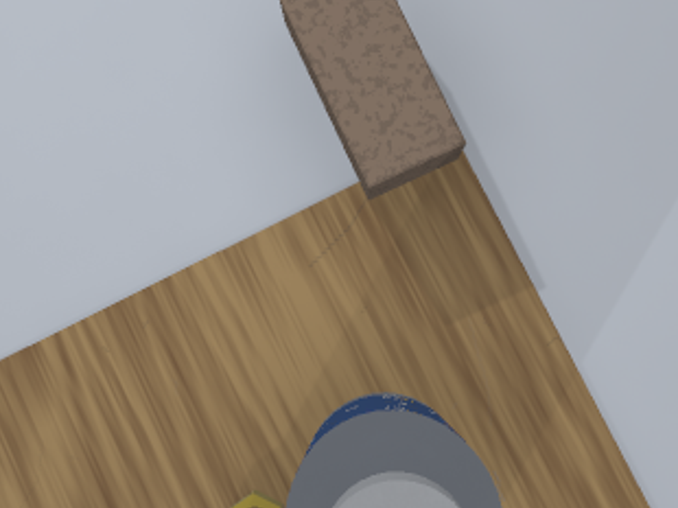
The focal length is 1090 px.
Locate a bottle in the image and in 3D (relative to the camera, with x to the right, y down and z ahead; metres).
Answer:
[401, 493], at (0.012, 0.044, 0.206)

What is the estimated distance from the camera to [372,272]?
13.55 inches

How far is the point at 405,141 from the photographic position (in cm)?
31.5

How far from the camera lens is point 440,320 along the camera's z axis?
34.3 centimetres

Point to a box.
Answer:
[372,75]

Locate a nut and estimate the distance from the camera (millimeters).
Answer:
[256, 502], 331 millimeters

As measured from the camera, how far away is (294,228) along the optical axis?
0.346 metres

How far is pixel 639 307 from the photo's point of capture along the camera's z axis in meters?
0.343

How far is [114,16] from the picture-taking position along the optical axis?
35.3 centimetres

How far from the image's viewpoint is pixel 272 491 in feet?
1.115

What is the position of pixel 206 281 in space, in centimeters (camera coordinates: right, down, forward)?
(-4.2, 0.9, 34.5)

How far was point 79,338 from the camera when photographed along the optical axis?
34.5 centimetres

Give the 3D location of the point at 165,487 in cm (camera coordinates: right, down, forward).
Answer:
(-5.4, 7.2, 34.1)
